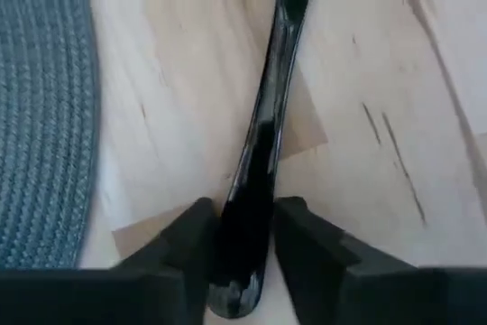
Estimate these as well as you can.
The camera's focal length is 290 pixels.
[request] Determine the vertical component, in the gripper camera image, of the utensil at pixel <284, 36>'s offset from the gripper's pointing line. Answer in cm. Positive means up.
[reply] 6.1
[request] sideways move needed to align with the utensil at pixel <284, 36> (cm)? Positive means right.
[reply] 1.1
